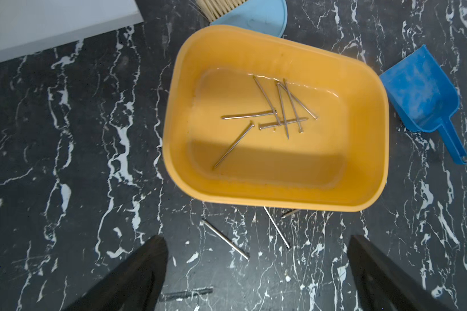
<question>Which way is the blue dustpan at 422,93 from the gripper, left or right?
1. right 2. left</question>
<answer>1</answer>
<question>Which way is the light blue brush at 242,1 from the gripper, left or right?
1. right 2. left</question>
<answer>2</answer>
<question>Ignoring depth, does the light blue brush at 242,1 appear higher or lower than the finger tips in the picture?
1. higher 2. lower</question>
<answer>1</answer>
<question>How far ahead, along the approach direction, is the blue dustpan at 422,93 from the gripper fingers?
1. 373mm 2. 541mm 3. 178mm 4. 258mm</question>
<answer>4</answer>
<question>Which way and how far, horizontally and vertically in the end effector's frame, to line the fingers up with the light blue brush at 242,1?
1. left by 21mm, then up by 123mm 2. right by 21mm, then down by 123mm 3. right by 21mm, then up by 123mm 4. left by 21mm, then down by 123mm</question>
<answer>1</answer>
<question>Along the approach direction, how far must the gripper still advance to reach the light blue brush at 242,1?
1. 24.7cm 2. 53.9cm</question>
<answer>1</answer>
